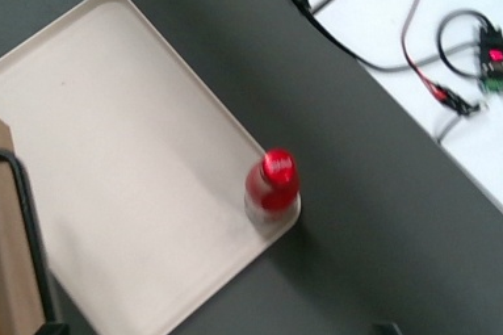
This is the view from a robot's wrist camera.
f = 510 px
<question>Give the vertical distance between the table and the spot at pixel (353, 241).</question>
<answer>0.0 centimeters</answer>
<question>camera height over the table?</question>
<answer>59.3 centimeters</answer>
